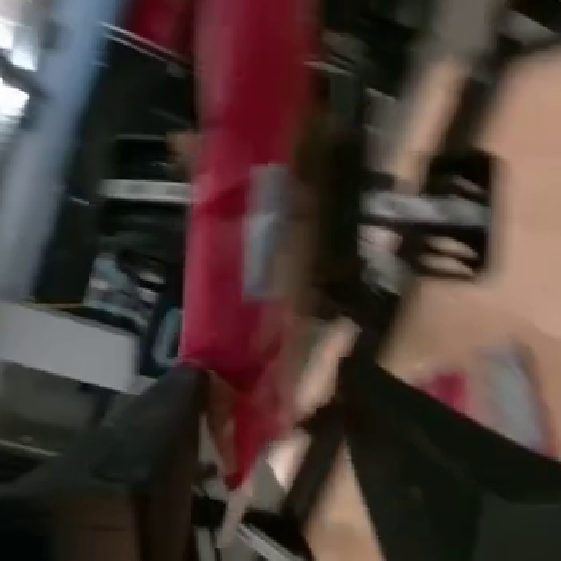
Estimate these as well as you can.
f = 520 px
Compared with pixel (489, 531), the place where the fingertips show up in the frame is higher.
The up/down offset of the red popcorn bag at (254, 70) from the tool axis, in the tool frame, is 6.1 cm up.
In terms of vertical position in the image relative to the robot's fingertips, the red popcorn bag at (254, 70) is further up.
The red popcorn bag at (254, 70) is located 6.5 cm from the end effector's fingertips.
